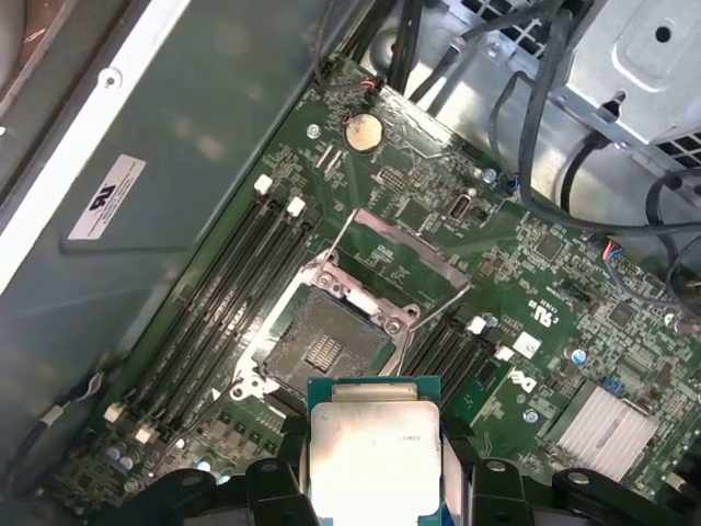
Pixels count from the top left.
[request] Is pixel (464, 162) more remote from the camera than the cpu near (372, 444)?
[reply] Yes
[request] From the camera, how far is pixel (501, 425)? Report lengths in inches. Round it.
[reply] Approx. 10 in
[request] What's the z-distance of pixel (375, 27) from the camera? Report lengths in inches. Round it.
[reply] Approx. 10 in
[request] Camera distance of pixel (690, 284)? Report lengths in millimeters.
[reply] Approx. 248 mm
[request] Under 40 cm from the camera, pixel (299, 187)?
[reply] Yes
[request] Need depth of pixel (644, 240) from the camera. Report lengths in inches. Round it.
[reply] Approx. 10 in
